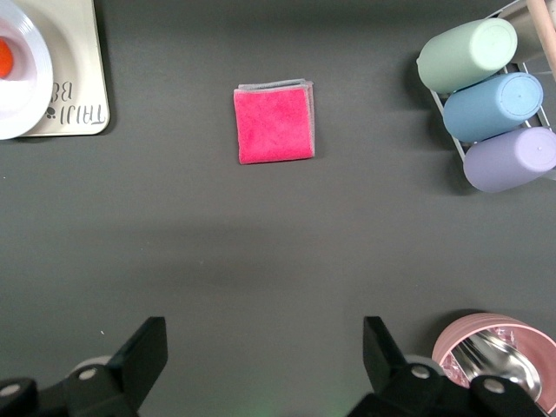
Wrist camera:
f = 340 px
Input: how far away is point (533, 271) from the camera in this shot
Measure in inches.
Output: Estimated at 22.2 in.
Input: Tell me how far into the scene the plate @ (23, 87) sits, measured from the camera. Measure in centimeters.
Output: 55.3 cm, roughly.
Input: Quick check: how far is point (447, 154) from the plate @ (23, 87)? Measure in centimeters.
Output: They're about 70.2 cm apart.
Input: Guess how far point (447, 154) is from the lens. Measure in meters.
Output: It's roughly 0.530 m from the lens.
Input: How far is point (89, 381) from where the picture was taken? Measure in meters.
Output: Looks like 0.104 m.
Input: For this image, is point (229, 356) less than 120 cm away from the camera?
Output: Yes.
